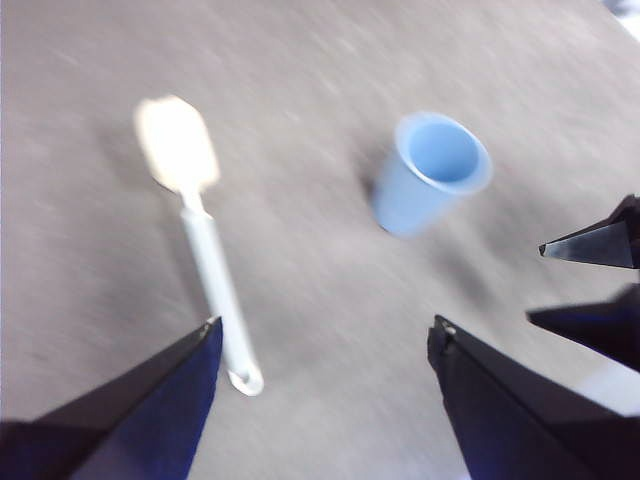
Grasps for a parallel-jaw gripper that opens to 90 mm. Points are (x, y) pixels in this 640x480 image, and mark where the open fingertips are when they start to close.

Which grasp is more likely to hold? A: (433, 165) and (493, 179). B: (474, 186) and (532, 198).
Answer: A

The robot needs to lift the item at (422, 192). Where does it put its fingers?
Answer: [[392, 139], [472, 192]]

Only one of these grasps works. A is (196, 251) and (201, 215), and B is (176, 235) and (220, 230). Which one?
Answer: B

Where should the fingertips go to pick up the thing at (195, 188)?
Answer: [[166, 234], [223, 213]]

